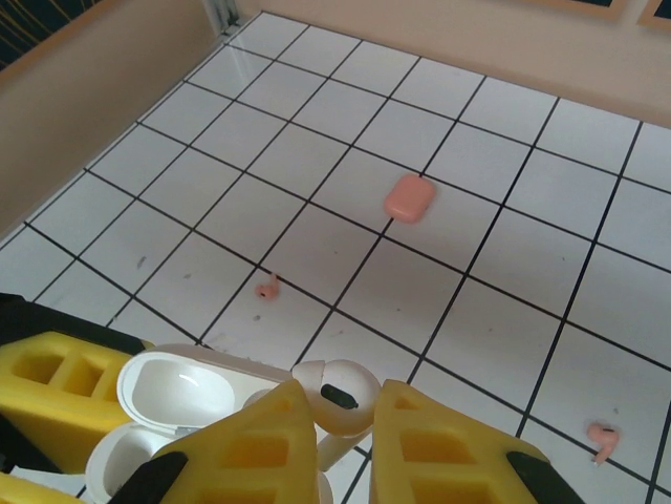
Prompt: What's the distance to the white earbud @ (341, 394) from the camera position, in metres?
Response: 0.089 m

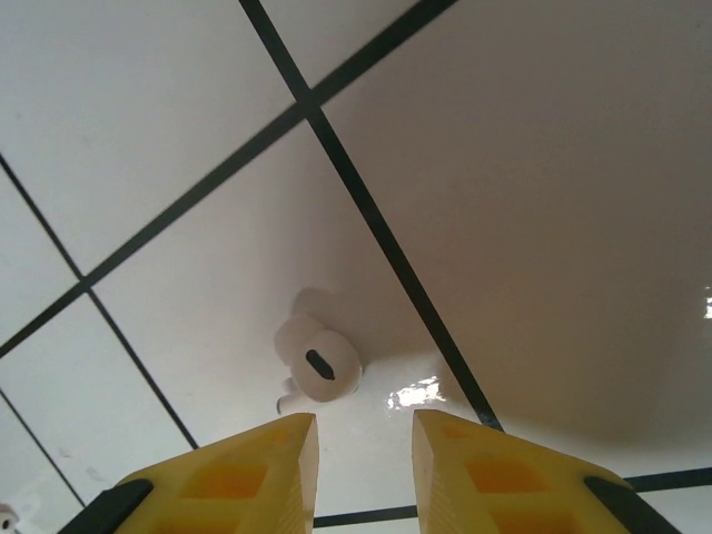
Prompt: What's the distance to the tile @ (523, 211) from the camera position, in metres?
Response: 0.079 m

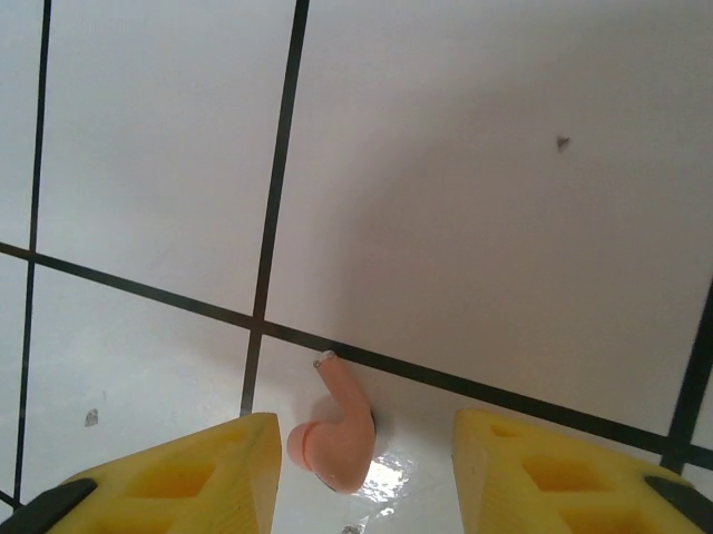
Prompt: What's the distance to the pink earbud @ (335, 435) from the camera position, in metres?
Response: 0.110 m

